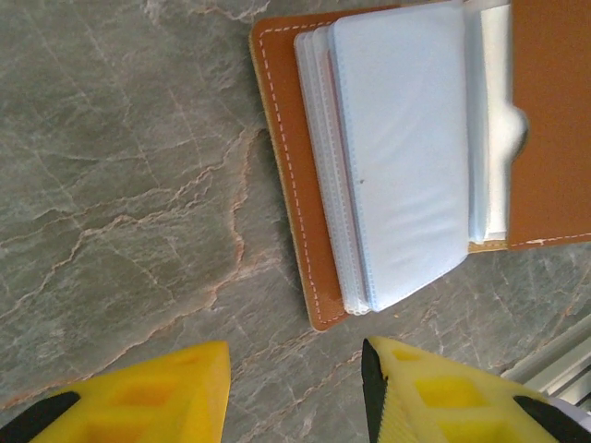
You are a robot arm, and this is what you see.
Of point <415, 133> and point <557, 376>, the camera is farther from point <557, 376>.
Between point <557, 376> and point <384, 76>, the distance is 10.3 in.
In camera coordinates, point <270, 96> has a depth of 4.1 in.
